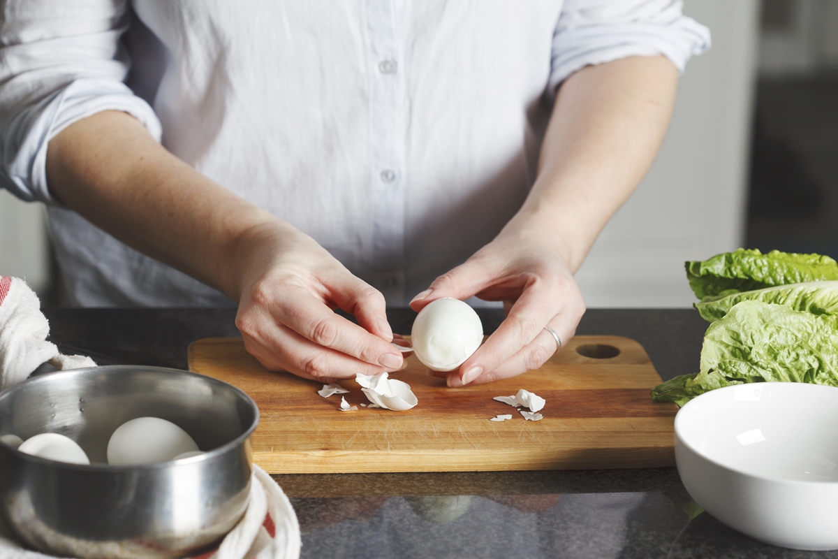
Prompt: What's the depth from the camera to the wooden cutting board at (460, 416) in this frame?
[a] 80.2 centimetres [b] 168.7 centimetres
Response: a

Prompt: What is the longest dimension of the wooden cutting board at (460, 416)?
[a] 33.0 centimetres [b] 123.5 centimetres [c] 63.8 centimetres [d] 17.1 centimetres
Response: a

